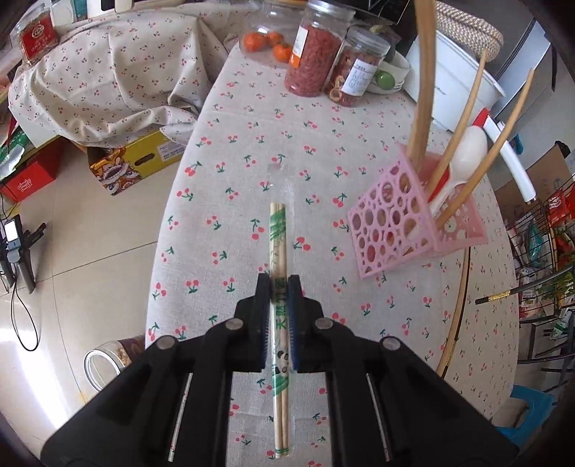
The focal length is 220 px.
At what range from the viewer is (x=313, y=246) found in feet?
0.635

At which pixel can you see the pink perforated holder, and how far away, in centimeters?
(413, 219), 11.8 centimeters

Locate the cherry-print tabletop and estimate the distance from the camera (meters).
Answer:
(230, 151), 0.214 meters

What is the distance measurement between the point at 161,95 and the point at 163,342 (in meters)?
0.506

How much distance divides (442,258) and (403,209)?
158 millimetres

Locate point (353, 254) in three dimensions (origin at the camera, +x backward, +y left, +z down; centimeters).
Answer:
(-19.7, -7.1, 2.7)

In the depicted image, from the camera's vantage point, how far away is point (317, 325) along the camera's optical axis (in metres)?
0.077

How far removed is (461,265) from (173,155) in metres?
0.643

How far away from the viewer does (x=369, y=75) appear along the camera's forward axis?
226mm

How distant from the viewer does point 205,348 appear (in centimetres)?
6.3

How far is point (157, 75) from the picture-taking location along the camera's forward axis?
323mm

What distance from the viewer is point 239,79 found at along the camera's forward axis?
0.869ft

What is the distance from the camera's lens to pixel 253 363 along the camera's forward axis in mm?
64

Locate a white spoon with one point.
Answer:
[464,158]

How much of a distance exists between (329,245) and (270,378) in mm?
126

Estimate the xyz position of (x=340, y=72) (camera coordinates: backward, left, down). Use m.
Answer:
(-0.238, -0.085, -0.208)

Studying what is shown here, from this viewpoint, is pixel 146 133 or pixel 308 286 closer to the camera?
pixel 308 286

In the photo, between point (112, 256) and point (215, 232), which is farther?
point (112, 256)

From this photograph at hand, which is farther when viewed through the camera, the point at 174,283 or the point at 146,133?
the point at 146,133

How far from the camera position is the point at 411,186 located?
11.8cm
